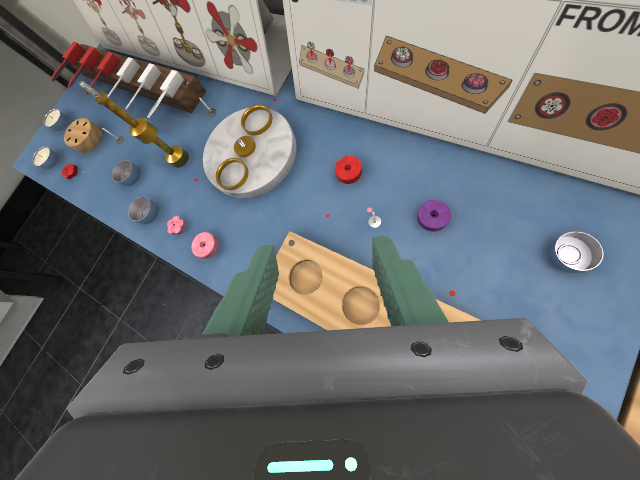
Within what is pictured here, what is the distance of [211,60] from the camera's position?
43.2 centimetres

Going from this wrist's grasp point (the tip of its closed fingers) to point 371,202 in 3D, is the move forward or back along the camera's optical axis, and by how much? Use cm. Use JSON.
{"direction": "forward", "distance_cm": 18.1}

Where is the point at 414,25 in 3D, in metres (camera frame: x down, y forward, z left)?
(-0.205, 0.268, -0.090)

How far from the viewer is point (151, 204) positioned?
40.7cm

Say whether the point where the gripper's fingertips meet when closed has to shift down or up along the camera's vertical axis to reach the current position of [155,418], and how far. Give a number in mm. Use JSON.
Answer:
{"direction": "down", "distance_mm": 27}

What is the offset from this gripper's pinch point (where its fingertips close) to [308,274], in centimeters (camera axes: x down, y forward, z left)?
(3.1, 16.7, 1.6)

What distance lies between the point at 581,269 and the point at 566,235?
3.5 centimetres

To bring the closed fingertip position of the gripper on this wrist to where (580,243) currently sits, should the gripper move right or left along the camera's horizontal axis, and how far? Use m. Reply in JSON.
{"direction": "right", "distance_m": 0.257}

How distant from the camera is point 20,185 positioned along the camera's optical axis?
158.4 cm

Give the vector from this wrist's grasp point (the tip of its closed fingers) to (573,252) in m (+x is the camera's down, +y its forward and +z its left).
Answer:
(0.003, 0.116, -0.250)

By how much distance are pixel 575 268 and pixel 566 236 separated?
33 millimetres

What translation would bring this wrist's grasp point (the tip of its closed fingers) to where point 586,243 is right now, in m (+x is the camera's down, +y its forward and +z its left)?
(-0.006, 0.114, -0.261)

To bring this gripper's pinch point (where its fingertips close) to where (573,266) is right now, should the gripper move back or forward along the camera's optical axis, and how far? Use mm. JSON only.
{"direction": "forward", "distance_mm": 113}

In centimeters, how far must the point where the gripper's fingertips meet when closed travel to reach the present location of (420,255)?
18.7

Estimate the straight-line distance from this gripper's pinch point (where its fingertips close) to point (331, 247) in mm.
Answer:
178

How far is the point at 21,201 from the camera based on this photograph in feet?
5.301

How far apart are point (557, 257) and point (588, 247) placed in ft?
0.130

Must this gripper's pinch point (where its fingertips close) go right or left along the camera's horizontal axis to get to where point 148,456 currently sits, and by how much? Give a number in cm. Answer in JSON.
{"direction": "left", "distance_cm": 3.3}

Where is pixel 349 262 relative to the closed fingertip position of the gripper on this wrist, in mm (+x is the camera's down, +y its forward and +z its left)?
(16, 152, -31)

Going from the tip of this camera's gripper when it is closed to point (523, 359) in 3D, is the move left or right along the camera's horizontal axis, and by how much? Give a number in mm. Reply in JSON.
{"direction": "right", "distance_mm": 42}
